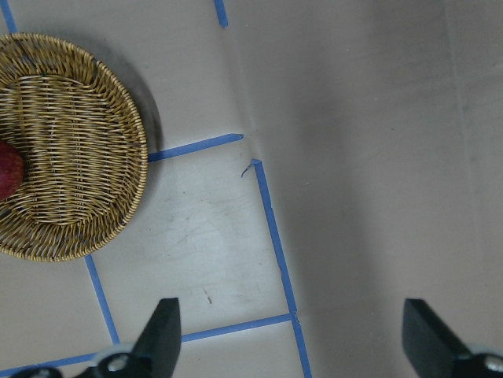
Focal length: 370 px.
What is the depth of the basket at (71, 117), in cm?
40.6
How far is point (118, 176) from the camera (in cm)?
43.0
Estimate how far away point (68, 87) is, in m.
0.42
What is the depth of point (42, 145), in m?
0.43
